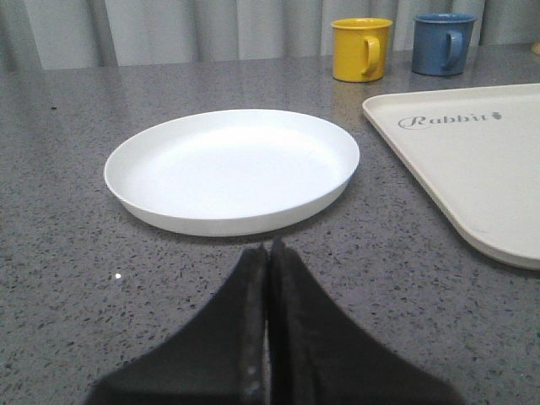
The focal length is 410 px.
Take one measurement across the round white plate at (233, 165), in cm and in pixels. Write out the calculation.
True size ≈ 17.0 cm
Edges: (105, 183), (359, 163)
Size in the image = √((359 − 105)² + (183 − 163)²) = 255 px
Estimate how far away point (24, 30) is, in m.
0.65
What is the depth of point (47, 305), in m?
0.21
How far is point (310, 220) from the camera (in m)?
0.26
